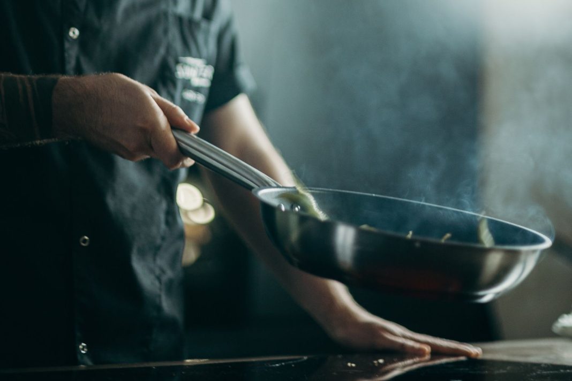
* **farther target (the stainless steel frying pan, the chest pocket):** The chest pocket.
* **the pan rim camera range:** 74.7 centimetres.
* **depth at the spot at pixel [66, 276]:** 105.6 centimetres.
